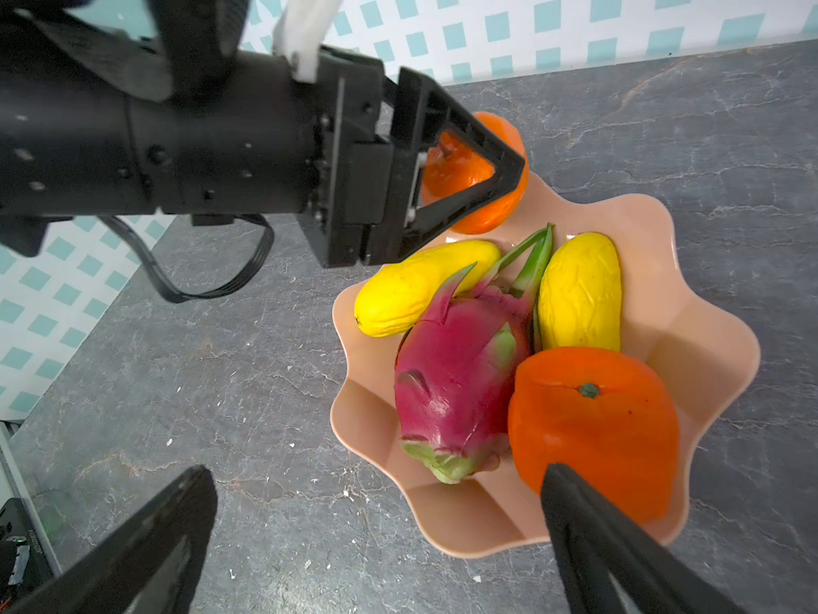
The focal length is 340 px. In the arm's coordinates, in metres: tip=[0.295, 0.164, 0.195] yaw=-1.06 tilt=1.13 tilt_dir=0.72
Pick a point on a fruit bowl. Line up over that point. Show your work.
Fruit bowl: at (480, 517)
Spot straight below the gripper: (467, 520)
Gap right in the image ≈ 0.007 m
Gap up in the image ≈ 0.002 m
Image right, in the arm's axes = (cos(yaw), sin(yaw)) = (cos(-1.06), sin(-1.06)) = (0.489, -0.872)
Image up, in the arm's axes = (-sin(yaw), cos(yaw)) = (0.872, 0.489)
Move = gap right × image right + gap up × image up = 0.007 × (0.489, -0.872) + 0.002 × (0.872, 0.489) = (0.005, -0.005) m
Goal = tip + move = (0.295, 0.164) + (0.005, -0.005) = (0.300, 0.159) m
Length of the move = √(0.005² + (-0.005)²) = 0.007 m
Lined up before the move (within 0.02 m)? 0.007 < 0.02, so yes
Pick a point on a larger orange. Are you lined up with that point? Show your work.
Larger orange: at (592, 412)
Spot straight below the gripper: (467, 520)
Gap right in the image ≈ 0.069 m
Gap up in the image ≈ 0.031 m
Image right, in the arm's axes = (cos(yaw), sin(yaw)) = (cos(-1.06), sin(-1.06)) = (0.489, -0.872)
Image up, in the arm's axes = (-sin(yaw), cos(yaw)) = (0.872, 0.489)
Move = gap right × image right + gap up × image up = 0.069 × (0.489, -0.872) + 0.031 × (0.872, 0.489) = (0.061, -0.045) m
Goal = tip + move = (0.295, 0.164) + (0.061, -0.045) = (0.356, 0.119) m
Length of the move = √(0.061² + (-0.045)²) = 0.076 m
Lined up (within 0.02 m)? 0.076 ≥ 0.02, so no
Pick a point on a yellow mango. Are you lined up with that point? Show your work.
Yellow mango: at (394, 295)
Spot straight below the gripper: (467, 520)
Gap right in the image ≈ -0.028 m
Gap up in the image ≈ 0.134 m
Image right, in the arm's axes = (cos(yaw), sin(yaw)) = (cos(-1.06), sin(-1.06)) = (0.489, -0.872)
Image up, in the arm's axes = (-sin(yaw), cos(yaw)) = (0.872, 0.489)
Move = gap right × image right + gap up × image up = -0.028 × (0.489, -0.872) + 0.134 × (0.872, 0.489) = (0.103, 0.090) m
Goal = tip + move = (0.295, 0.164) + (0.103, 0.090) = (0.398, 0.254) m
Length of the move = √(0.103² + 0.090²) = 0.137 m
Lined up (within 0.02 m)? 0.137 ≥ 0.02, so no
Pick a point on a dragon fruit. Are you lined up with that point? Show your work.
Dragon fruit: at (466, 344)
Spot straight below the gripper: (467, 520)
Gap right in the image ≈ 0.020 m
Gap up in the image ≈ 0.081 m
Image right, in the arm's axes = (cos(yaw), sin(yaw)) = (cos(-1.06), sin(-1.06)) = (0.489, -0.872)
Image up, in the arm's axes = (-sin(yaw), cos(yaw)) = (0.872, 0.489)
Move = gap right × image right + gap up × image up = 0.020 × (0.489, -0.872) + 0.081 × (0.872, 0.489) = (0.080, 0.022) m
Goal = tip + move = (0.295, 0.164) + (0.080, 0.022) = (0.375, 0.186) m
Length of the move = √(0.080² + 0.022²) = 0.083 m
Lined up (within 0.02 m)? 0.083 ≥ 0.02, so no
